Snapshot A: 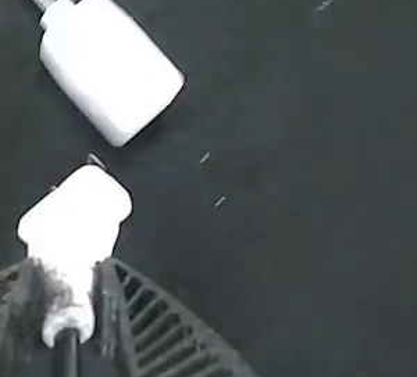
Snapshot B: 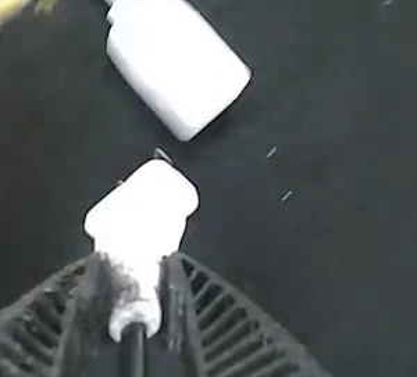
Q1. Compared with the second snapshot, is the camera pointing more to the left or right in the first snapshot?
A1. right

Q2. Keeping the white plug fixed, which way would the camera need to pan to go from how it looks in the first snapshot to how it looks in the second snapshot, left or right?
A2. left

